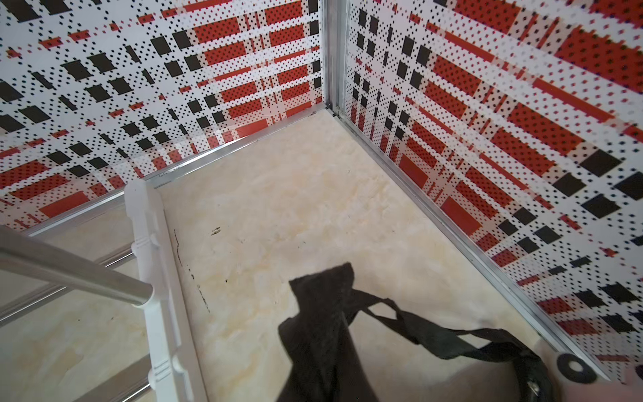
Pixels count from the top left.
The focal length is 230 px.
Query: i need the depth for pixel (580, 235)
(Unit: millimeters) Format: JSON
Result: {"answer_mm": 259}
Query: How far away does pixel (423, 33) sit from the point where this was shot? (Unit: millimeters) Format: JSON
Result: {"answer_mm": 311}
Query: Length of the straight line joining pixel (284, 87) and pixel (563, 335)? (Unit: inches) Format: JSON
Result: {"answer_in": 24.2}
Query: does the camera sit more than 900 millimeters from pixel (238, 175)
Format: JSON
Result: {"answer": false}
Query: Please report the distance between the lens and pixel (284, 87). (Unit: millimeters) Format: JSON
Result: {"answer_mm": 488}
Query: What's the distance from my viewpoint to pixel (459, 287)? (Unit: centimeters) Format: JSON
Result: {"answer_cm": 31.6}
